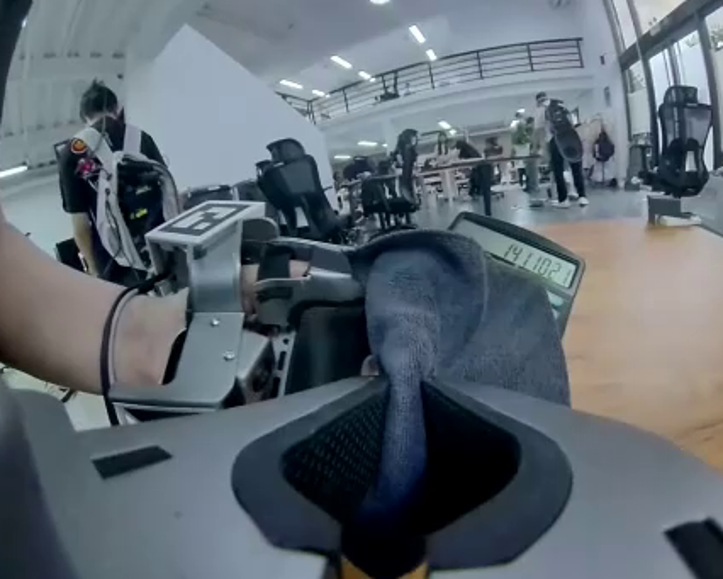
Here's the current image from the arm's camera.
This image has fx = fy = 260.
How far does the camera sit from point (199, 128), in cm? approximately 248 cm
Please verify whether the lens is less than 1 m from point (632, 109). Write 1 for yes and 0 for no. 0
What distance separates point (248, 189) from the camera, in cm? approximately 307 cm
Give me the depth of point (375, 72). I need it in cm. approximately 495 cm
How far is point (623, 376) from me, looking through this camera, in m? approximately 0.20 m
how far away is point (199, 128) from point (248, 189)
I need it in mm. approximately 950 mm
